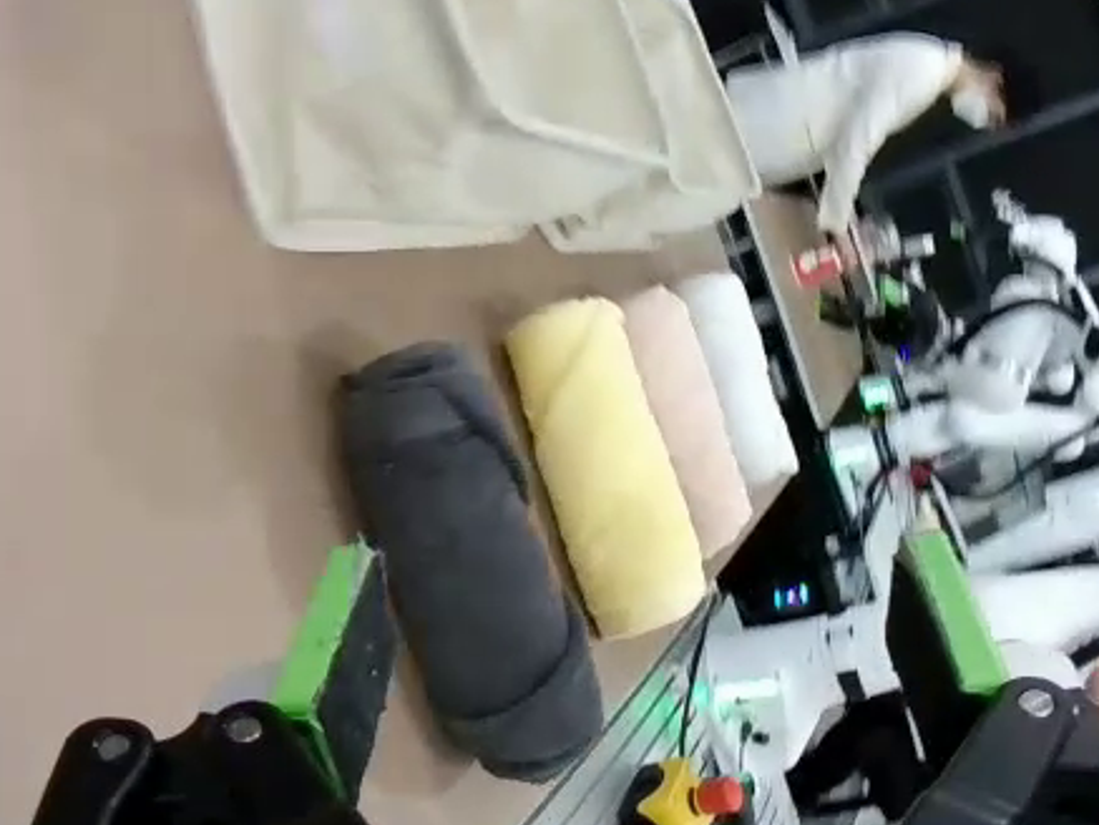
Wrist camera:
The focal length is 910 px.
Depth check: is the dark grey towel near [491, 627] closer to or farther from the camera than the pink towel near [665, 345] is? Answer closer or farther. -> closer
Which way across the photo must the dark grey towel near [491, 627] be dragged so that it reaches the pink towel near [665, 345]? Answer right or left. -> right
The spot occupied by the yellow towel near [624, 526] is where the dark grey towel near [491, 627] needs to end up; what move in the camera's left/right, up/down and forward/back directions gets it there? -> right by 5.8cm, up by 0.6cm and forward by 16.7cm
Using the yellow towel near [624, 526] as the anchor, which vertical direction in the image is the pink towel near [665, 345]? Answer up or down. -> up
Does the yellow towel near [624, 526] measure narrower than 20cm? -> yes
